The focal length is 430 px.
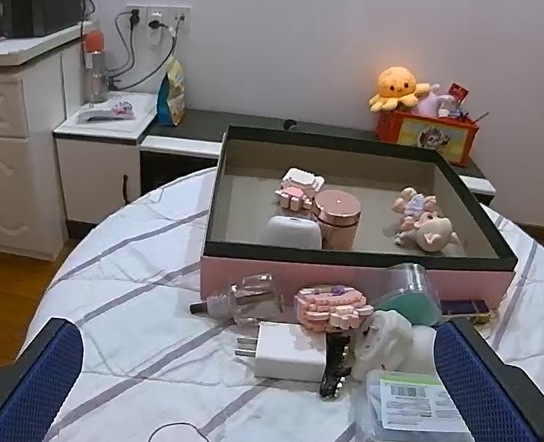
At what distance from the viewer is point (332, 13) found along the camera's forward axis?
1.338 metres

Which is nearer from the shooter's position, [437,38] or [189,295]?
[189,295]

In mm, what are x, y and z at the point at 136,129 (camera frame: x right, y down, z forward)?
(-418, -280, 1250)

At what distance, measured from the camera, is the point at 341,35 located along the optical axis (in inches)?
54.24

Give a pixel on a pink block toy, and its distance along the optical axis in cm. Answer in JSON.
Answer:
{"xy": [329, 307], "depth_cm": 28.9}

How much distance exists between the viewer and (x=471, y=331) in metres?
0.098

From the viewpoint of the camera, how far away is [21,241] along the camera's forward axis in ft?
4.173

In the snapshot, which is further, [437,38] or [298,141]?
[437,38]

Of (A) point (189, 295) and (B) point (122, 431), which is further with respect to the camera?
(A) point (189, 295)

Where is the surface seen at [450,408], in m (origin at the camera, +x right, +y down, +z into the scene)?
(0.115, 0.121, 0.238)

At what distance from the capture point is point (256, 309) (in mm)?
314

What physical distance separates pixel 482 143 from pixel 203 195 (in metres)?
1.480

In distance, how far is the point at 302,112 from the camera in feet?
5.047

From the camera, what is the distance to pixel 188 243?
395mm

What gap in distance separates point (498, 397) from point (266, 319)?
0.263 m

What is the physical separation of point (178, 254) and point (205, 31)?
4.045ft

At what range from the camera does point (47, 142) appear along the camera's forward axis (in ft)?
3.888

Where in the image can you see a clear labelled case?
[410, 411]

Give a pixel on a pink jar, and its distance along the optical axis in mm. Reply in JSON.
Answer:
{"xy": [337, 217], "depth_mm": 369}

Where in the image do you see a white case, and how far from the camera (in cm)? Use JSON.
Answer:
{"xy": [292, 232], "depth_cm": 34.1}

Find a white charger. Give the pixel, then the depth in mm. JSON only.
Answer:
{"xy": [285, 350], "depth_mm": 283}

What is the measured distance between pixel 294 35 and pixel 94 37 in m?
0.702
